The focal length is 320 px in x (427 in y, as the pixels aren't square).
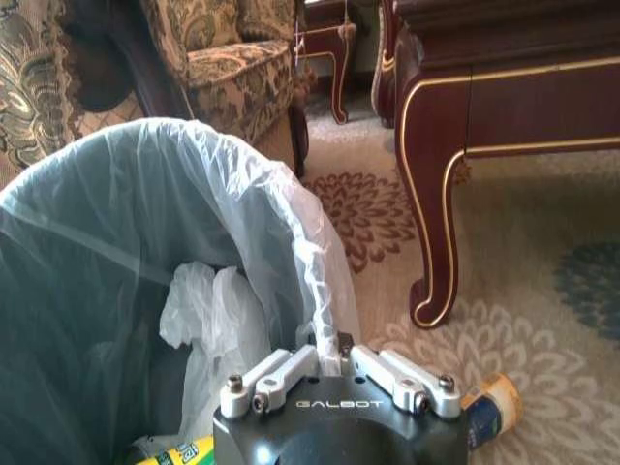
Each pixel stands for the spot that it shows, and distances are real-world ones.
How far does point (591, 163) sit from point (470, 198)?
0.458 m

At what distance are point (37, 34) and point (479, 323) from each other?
0.797m

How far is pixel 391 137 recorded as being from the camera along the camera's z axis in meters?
1.580

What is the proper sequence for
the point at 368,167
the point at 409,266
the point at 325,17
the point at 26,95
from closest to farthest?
the point at 26,95 → the point at 409,266 → the point at 368,167 → the point at 325,17

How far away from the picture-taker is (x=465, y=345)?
64.4 centimetres

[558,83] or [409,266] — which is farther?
[409,266]

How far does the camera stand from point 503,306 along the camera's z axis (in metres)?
0.700

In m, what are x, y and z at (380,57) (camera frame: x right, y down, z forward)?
(0.350, -0.703, 1.621)

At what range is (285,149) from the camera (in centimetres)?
120.2

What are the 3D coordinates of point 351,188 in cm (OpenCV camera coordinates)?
(15.1, -14.8, 123.8)

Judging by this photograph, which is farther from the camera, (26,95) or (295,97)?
(295,97)

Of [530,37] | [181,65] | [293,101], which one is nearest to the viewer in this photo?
[530,37]

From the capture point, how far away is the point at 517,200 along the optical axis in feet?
3.265

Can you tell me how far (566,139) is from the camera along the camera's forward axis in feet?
1.642

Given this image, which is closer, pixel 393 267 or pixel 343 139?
pixel 393 267

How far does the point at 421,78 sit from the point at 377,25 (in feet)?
4.789

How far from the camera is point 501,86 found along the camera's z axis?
19.33 inches

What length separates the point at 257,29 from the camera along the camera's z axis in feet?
3.525

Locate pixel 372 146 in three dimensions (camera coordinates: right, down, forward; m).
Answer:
(0.288, -0.331, 1.512)

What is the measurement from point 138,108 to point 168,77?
63mm

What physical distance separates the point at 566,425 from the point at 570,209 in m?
0.617

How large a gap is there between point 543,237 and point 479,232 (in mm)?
160

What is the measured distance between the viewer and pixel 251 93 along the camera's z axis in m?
0.775
